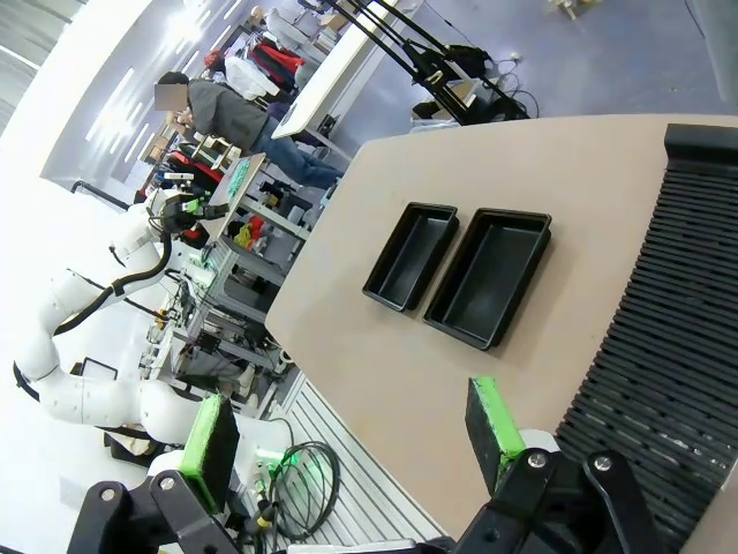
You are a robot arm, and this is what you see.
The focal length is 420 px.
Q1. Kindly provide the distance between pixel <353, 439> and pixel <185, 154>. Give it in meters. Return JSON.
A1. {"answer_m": 3.48}

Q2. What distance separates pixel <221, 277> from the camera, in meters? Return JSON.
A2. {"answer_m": 2.44}

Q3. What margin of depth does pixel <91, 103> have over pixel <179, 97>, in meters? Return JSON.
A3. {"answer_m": 0.95}

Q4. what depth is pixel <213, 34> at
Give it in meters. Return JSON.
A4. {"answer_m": 5.62}

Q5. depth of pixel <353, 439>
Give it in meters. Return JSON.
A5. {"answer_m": 0.85}

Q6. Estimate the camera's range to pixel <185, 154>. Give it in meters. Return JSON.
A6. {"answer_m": 3.47}

